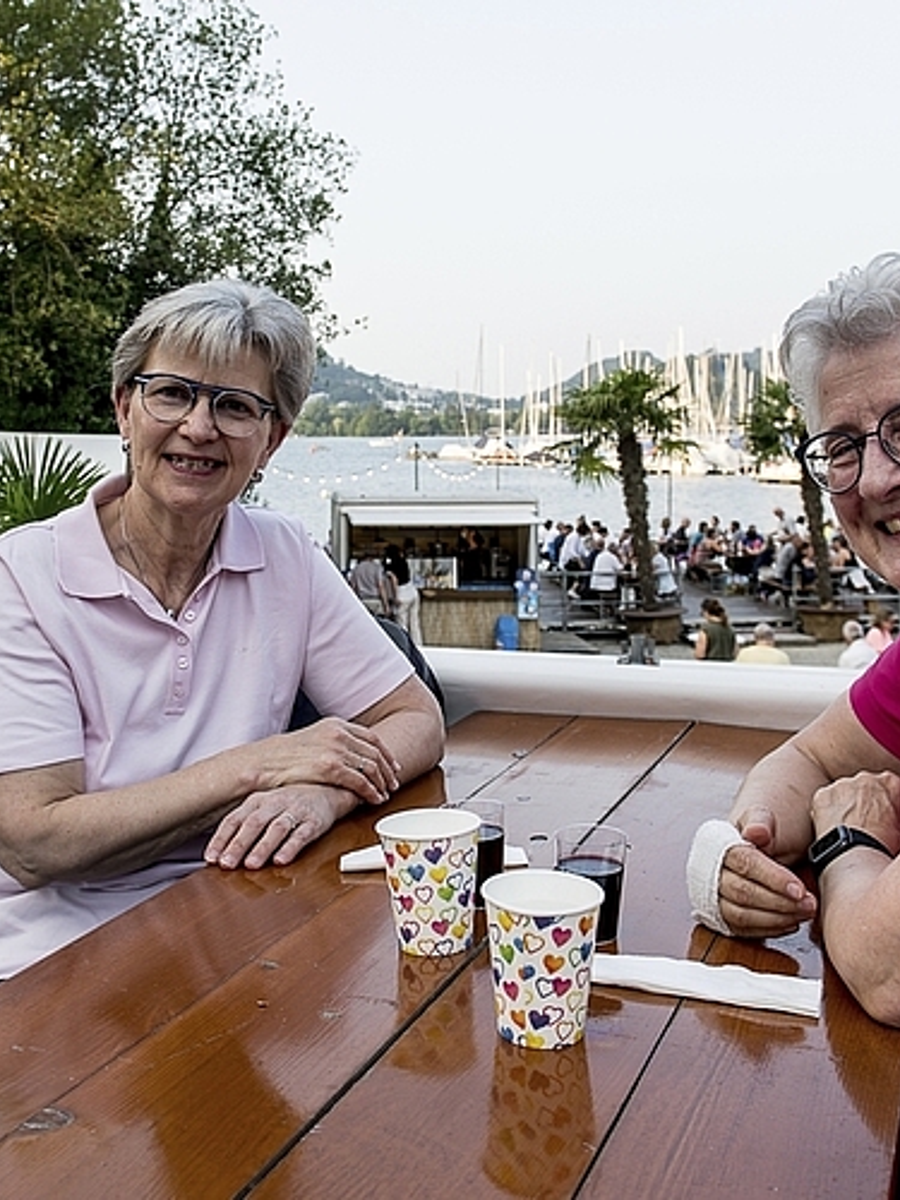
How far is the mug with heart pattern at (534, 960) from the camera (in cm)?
110.4
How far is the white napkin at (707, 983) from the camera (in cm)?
125.6
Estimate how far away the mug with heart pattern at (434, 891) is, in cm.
132.7
